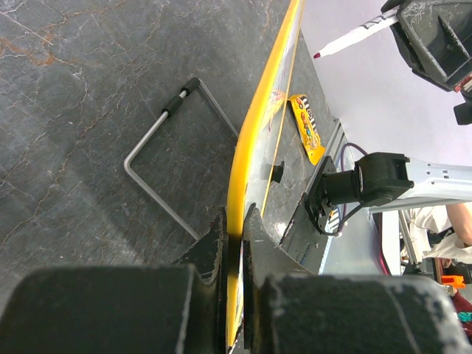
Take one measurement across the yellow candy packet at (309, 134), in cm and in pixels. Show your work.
Actual size ~ 14.1 cm
Endpoints: (296, 95), (319, 161)
Apparent size = sqrt((319 - 296)**2 + (161 - 95)**2) = 70 px
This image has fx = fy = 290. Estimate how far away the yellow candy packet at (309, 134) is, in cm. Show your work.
Depth = focal length * actual size / apparent size = 290 * 14.1 / 70 = 58.4 cm
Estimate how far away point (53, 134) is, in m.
0.19
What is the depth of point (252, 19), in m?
0.48
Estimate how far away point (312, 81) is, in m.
0.68
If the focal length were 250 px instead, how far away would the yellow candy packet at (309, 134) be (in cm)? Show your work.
Depth = focal length * actual size / apparent size = 250 * 14.1 / 70 = 50.4 cm
